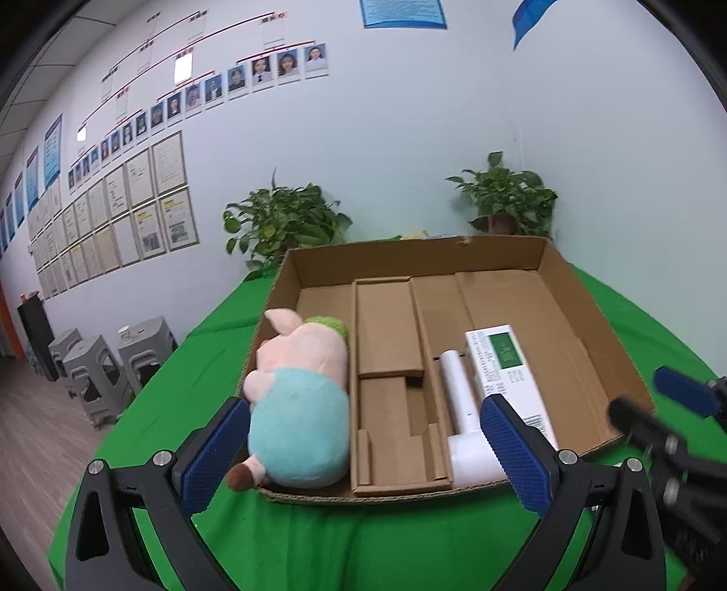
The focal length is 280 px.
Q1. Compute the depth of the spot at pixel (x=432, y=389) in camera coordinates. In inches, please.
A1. 10.4

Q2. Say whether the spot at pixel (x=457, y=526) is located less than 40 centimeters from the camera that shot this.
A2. Yes.

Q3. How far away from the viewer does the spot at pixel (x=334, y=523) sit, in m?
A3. 0.218

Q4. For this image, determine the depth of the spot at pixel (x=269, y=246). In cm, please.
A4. 95.6

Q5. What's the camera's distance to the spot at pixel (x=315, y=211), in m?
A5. 1.046

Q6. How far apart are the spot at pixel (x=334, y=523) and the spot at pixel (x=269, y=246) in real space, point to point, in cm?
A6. 92.0

